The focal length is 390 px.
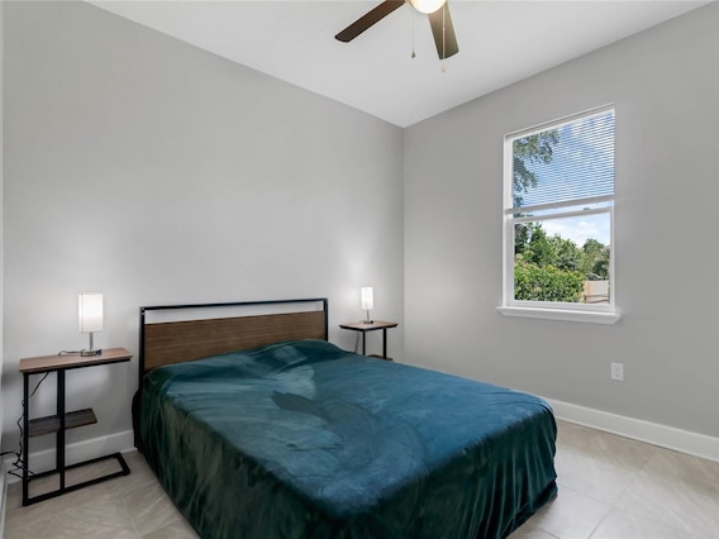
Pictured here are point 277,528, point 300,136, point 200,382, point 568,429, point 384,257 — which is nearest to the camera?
point 277,528

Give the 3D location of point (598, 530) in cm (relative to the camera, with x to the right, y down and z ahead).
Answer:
(106, 116, 166)

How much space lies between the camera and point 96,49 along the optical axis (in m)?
2.45

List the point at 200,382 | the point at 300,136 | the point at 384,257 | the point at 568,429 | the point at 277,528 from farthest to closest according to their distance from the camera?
the point at 384,257
the point at 300,136
the point at 568,429
the point at 200,382
the point at 277,528

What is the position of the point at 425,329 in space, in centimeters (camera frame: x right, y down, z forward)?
(70, 63, 402)

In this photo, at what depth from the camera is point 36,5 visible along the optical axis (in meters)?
2.27

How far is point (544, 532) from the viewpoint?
1664 millimetres

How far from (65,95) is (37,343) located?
144 centimetres

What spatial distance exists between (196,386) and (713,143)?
337cm

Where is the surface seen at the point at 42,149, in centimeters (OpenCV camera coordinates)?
(-179, -68, 227)

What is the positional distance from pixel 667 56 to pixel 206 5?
2.95 metres

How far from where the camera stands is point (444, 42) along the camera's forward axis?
202cm

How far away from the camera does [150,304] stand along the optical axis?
8.60ft

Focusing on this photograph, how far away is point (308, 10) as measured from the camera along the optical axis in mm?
2426

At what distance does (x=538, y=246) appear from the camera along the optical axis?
3.18 meters

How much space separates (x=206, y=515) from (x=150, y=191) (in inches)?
78.3

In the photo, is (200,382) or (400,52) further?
(400,52)

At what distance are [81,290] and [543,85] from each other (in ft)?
11.8

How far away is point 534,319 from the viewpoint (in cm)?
311

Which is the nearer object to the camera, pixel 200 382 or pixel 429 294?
pixel 200 382

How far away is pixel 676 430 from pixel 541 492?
49.9 inches

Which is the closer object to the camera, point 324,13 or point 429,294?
point 324,13

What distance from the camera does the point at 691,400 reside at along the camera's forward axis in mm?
2328
